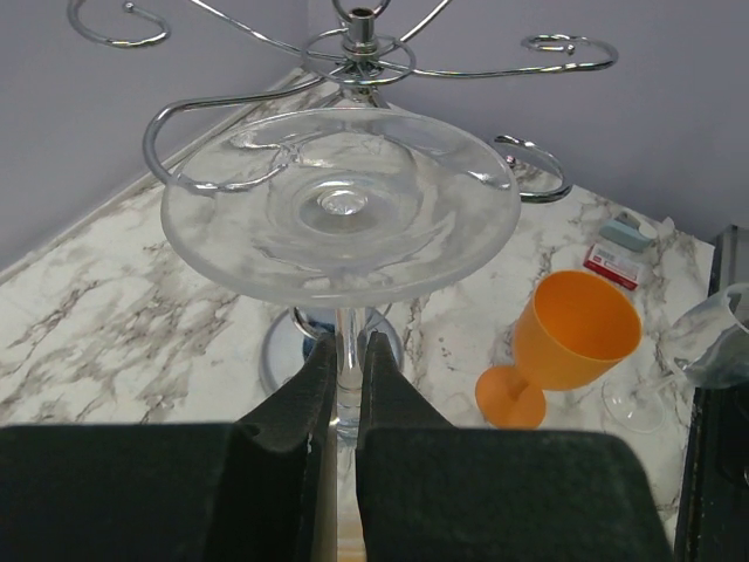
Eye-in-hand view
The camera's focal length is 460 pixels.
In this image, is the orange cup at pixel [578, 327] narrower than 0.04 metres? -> No
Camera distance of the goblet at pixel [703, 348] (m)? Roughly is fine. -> 0.38 metres
